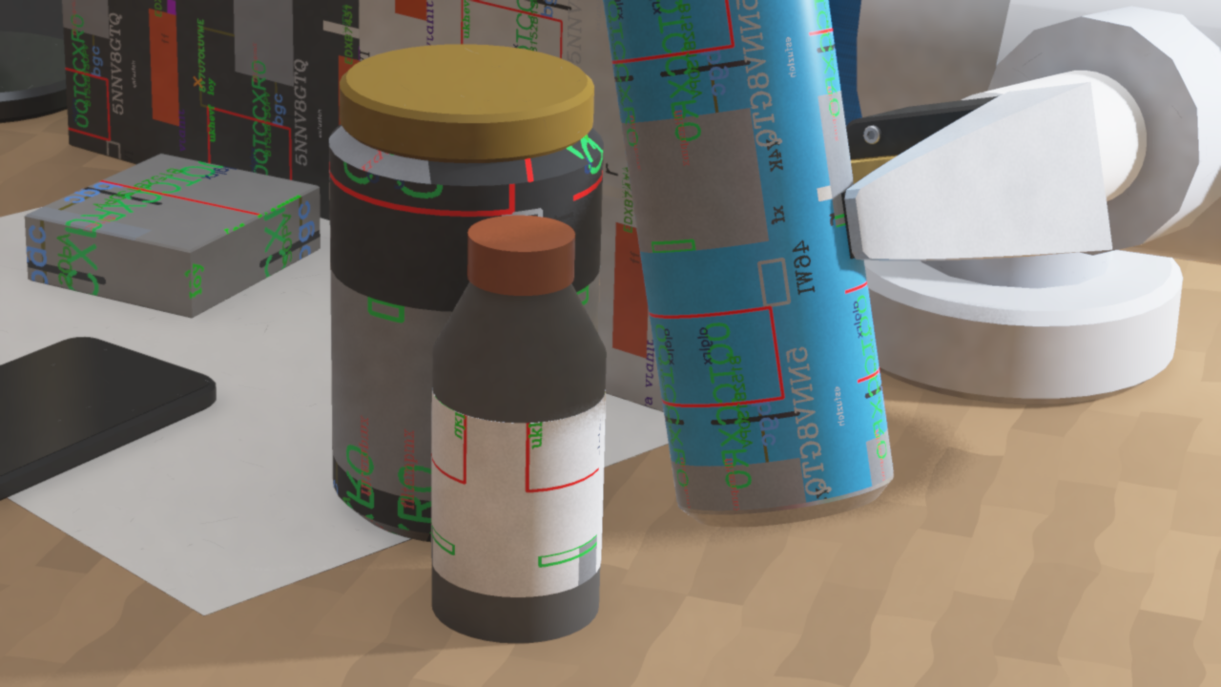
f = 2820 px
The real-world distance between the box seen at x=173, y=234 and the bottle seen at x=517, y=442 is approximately 29.5 centimetres.
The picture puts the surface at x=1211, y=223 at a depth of 86.9 centimetres.
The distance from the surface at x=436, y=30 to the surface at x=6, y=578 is 25.7 centimetres.
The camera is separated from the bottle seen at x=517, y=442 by 78.5 centimetres.
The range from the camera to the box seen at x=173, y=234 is 103.9 centimetres.
